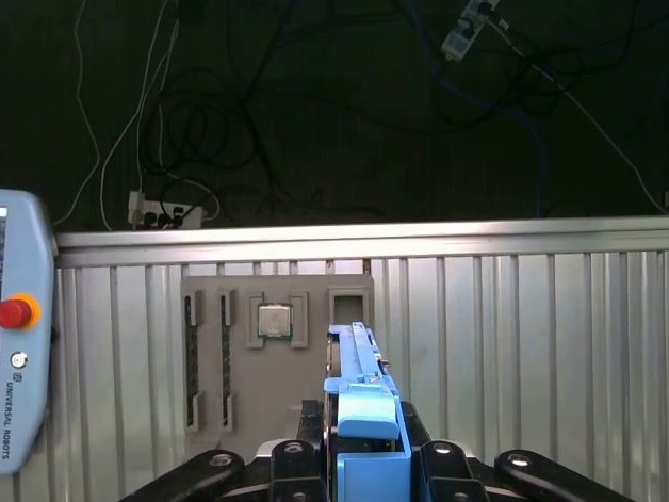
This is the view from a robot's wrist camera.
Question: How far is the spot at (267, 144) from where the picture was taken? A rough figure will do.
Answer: approx. 129 cm

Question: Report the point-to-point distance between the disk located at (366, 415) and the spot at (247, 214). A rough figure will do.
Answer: approx. 121 cm

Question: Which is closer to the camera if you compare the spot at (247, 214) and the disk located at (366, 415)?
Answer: the disk located at (366, 415)

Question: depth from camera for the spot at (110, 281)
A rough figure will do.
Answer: approx. 46 cm

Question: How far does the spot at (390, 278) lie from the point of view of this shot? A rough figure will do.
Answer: approx. 46 cm

